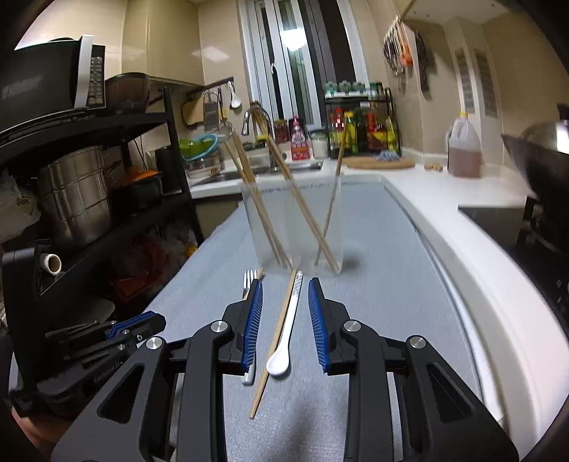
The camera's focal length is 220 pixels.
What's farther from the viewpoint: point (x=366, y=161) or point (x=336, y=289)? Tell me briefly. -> Point (x=366, y=161) is deeper.
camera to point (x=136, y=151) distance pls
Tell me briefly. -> Looks like 89.3 cm.
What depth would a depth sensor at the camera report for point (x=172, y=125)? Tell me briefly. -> Roughly 75.8 cm from the viewpoint.
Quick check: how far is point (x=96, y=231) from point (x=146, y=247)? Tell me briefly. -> Roughly 24.8 cm.
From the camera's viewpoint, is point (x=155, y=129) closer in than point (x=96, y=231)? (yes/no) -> no
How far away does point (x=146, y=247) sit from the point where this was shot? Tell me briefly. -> 74.5 cm from the camera.
